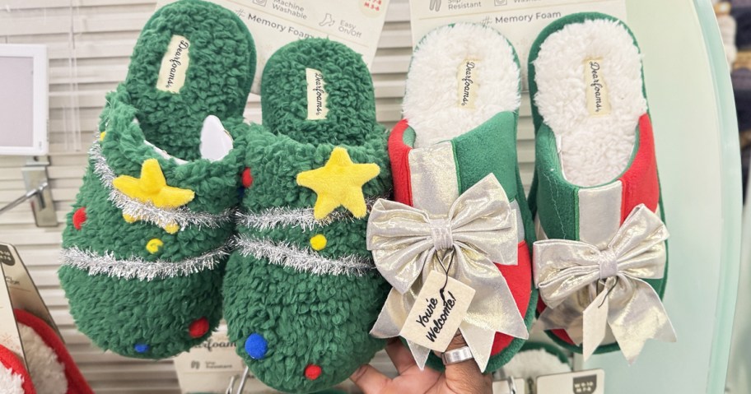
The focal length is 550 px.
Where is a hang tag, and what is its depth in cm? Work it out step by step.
Pixel: (437, 312)
Edges: (418, 344), (456, 280)
Span in pixels = √((456 - 418)² + (344 - 280)²) = 74 px
True span ≈ 5.1 cm
Depth = focal length · true span / span in pixels = 550 · 5.1 / 74 = 37.9 cm
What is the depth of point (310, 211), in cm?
37.0
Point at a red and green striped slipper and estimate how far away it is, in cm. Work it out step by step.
Pixel: (596, 191)
Edges: (584, 13), (608, 349)
Span in pixels = √((608 - 584)² + (349 - 13)²) = 337 px
True span ≈ 25.9 cm
Depth = focal length · true span / span in pixels = 550 · 25.9 / 337 = 42.3 cm
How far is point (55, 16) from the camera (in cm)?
53.6
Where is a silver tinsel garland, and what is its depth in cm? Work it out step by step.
Pixel: (139, 264)
Edges: (63, 262), (215, 266)
Span in pixels = √((215 - 63)² + (266 - 262)²) = 152 px
True span ≈ 10.7 cm
Depth = focal length · true span / span in pixels = 550 · 10.7 / 152 = 38.7 cm
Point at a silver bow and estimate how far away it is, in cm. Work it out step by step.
Pixel: (469, 266)
Edges: (389, 201), (519, 337)
Span in pixels = √((519 - 389)² + (337 - 201)²) = 188 px
True span ≈ 12.9 cm
Depth = focal length · true span / span in pixels = 550 · 12.9 / 188 = 37.7 cm
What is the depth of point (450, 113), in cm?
43.5
